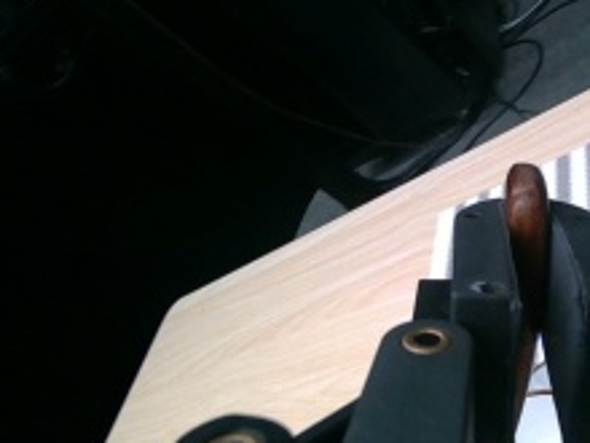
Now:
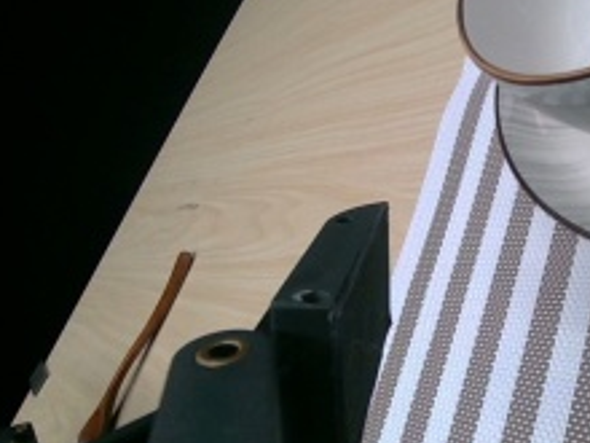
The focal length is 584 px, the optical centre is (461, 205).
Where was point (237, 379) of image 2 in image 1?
on the gripper
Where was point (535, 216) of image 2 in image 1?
out of view
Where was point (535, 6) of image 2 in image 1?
out of view
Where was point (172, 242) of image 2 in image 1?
out of view
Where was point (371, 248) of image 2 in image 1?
on the gripper
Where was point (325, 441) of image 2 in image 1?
on the gripper
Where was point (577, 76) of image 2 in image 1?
out of view
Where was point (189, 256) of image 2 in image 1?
out of view
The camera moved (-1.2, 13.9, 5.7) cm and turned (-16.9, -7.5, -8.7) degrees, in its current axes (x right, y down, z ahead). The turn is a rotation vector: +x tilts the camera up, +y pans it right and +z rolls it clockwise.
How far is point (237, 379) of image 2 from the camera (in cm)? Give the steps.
In image 1: it moves with the camera, so can't triangulate
Depth ≈ 6.4 cm
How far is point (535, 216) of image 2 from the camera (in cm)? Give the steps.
In image 1: out of view, so can't triangulate
Depth ≈ 21.7 cm
